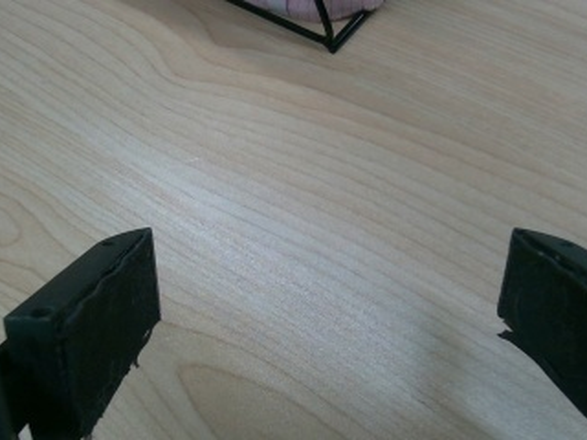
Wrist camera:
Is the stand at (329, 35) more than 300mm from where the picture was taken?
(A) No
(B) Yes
A
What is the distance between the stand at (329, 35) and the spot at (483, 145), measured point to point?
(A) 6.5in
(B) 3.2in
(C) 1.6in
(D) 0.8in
B
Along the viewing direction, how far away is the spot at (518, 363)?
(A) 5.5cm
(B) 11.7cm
B
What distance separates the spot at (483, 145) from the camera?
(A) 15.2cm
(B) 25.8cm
A
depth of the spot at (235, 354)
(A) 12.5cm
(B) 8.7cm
A
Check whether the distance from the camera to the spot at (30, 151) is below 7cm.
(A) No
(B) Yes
A
